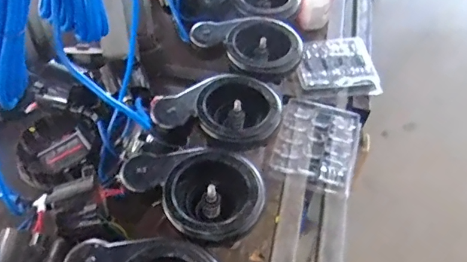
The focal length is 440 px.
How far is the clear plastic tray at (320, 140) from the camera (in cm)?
77.1
